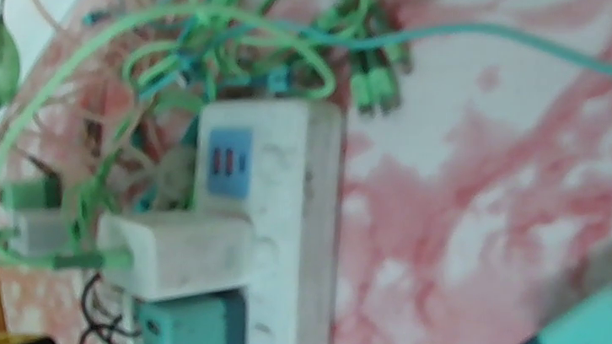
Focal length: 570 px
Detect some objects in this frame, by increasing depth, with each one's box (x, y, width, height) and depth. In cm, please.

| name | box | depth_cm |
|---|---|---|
| white charger adapter | [97, 211, 158, 91] | 22.4 |
| white charger adapter | [8, 208, 64, 50] | 35.1 |

